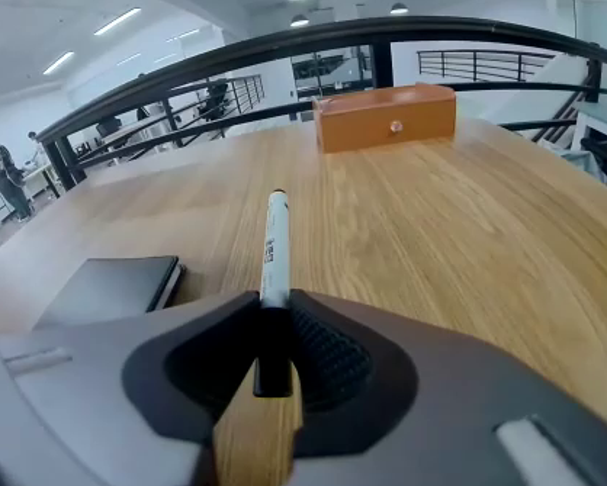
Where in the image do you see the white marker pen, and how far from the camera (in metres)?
<273, 238>, 0.14 m
